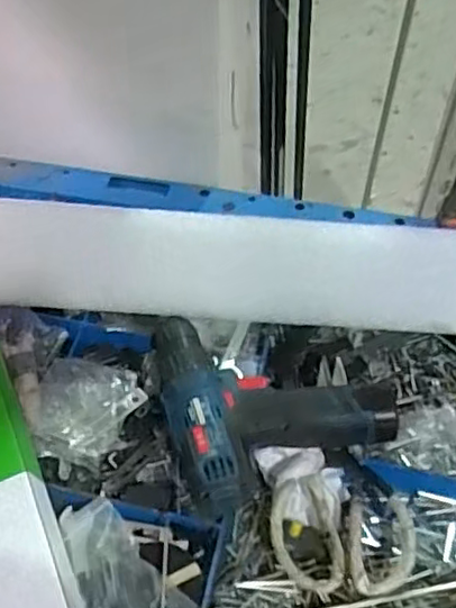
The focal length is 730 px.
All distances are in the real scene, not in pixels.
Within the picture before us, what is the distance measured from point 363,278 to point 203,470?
0.231 m

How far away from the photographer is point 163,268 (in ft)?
2.107

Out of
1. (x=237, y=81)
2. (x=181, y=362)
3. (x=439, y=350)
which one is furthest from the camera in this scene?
(x=237, y=81)

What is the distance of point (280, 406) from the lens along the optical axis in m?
0.582

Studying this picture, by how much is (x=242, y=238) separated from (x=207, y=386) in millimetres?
131

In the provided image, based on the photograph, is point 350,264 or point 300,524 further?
point 350,264

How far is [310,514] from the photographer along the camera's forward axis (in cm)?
59.4

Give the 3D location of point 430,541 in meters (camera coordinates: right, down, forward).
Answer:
(0.163, 0.192, 0.595)

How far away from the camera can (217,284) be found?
65.4 cm

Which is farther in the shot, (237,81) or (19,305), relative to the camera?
(237,81)

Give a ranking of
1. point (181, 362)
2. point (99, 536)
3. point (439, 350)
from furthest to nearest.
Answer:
point (439, 350), point (181, 362), point (99, 536)

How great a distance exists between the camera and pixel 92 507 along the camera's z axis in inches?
22.64

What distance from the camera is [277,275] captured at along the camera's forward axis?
65.6cm

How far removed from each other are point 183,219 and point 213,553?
277mm

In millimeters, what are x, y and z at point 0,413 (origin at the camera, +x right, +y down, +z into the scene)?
(-190, 91, 599)

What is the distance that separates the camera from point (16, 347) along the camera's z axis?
66.9 centimetres

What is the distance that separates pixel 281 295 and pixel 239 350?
2.71 inches

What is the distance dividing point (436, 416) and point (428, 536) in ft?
0.359

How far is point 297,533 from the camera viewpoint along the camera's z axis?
22.35 inches

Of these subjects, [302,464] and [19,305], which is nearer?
[302,464]

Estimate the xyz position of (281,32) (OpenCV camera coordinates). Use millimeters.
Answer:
(85, -440, 1223)

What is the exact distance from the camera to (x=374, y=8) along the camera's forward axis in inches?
99.28

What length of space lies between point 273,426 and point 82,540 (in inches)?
6.85
